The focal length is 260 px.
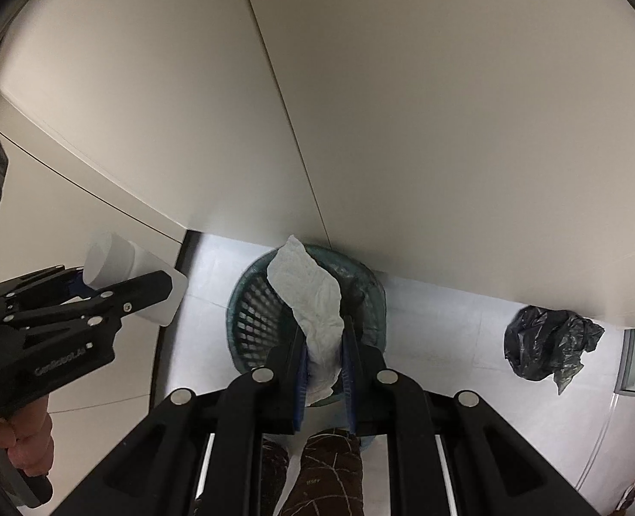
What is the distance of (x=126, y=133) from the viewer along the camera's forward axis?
224mm

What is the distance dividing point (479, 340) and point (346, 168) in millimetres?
618

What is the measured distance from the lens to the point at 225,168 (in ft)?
0.913

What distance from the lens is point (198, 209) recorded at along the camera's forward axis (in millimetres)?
468

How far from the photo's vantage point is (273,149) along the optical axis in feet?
0.721

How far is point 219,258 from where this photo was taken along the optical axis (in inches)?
29.45

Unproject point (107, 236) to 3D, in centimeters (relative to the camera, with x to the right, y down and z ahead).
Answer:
(-12.2, -1.3, 11.7)

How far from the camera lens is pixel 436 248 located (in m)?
0.351

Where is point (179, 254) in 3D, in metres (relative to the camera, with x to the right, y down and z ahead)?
(-0.414, -0.011, 0.722)

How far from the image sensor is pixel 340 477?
13.85 inches

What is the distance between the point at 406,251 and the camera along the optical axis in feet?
1.304

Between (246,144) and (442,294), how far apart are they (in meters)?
0.596

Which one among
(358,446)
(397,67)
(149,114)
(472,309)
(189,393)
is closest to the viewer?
(189,393)

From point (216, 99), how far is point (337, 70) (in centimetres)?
9.9

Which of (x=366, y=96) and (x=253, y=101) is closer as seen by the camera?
(x=366, y=96)

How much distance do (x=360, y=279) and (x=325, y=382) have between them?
0.314m

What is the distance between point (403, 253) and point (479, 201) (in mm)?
215

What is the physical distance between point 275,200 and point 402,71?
0.255 metres

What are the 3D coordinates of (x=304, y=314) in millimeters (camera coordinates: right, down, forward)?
(-5, 22, 102)

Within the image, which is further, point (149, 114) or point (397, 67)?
point (149, 114)

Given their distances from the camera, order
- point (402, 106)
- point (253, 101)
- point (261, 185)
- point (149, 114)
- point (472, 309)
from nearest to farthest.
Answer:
1. point (402, 106)
2. point (253, 101)
3. point (149, 114)
4. point (261, 185)
5. point (472, 309)

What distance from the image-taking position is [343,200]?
28.7 cm

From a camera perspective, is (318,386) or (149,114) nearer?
(318,386)
